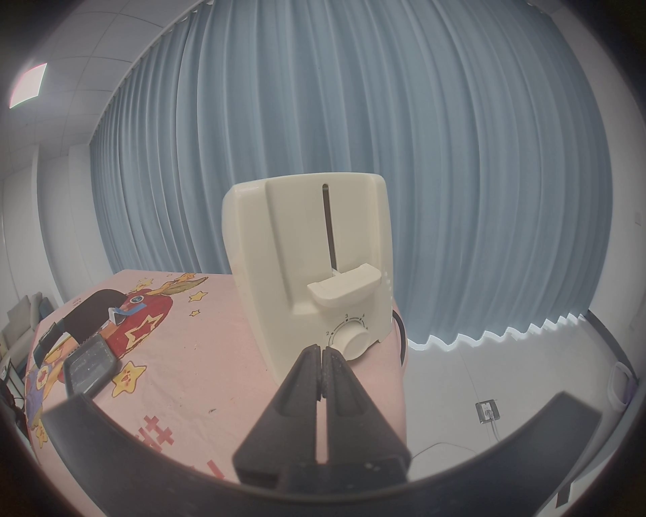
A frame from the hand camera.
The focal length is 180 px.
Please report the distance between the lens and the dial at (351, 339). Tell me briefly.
120 millimetres.
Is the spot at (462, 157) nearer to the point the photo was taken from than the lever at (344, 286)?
no
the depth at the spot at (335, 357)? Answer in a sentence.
The depth is 78 millimetres.
